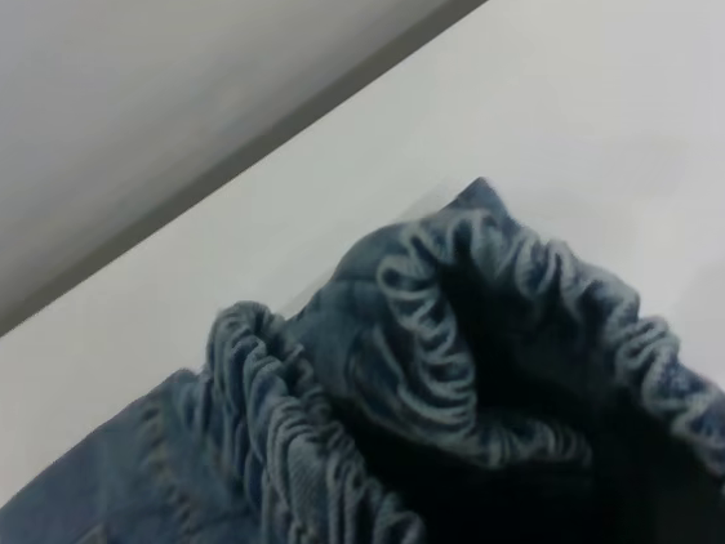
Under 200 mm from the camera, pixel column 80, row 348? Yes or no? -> no
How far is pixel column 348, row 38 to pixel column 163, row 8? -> 169 mm
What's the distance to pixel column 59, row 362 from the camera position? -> 429 mm
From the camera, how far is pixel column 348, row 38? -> 590 mm
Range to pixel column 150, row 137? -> 525 mm
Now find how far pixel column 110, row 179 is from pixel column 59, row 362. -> 147 mm
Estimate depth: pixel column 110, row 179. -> 526 mm
